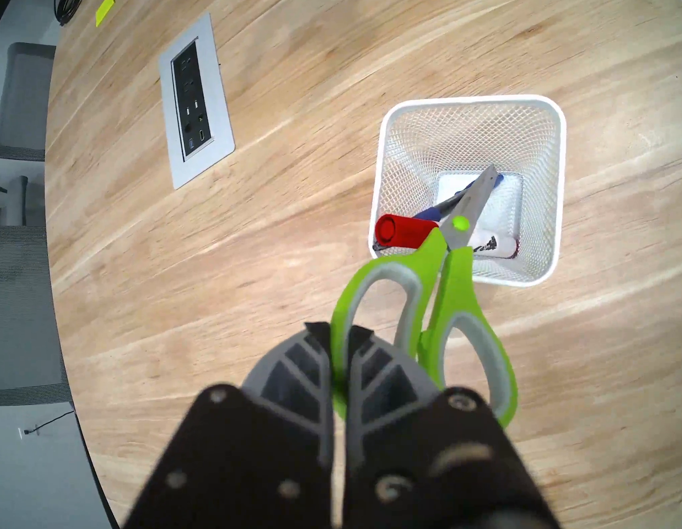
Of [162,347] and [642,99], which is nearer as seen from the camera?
[642,99]

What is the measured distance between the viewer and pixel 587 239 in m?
0.227

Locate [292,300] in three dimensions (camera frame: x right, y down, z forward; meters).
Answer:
(-0.050, 0.038, 0.342)

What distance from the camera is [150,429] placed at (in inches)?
18.08

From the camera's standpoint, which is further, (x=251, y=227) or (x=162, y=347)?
(x=162, y=347)

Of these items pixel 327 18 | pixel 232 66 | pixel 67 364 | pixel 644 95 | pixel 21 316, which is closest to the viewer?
pixel 644 95

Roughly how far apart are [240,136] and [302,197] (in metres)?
0.124

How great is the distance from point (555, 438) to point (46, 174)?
3.508 ft

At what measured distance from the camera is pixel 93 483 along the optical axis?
177.1 centimetres

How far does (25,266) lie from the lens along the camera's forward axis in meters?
0.697

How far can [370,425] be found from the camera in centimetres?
7.7

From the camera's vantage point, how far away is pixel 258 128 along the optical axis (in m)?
0.367

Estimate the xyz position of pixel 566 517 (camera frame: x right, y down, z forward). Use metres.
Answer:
(0.188, 0.214, 0.226)

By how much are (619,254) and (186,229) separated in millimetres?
461

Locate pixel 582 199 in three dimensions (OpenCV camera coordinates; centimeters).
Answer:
(18.5, -4.8, 22.8)

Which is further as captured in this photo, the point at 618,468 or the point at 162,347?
the point at 162,347

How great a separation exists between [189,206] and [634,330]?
1.588 feet

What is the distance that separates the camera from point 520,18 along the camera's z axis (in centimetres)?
24.1

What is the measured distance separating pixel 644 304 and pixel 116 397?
69.4cm

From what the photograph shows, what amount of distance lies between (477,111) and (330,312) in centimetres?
21.9

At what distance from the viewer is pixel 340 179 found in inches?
12.55

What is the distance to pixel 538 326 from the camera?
0.798 ft

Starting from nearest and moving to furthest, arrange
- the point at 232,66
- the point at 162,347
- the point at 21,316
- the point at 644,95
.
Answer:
the point at 644,95 < the point at 232,66 < the point at 162,347 < the point at 21,316
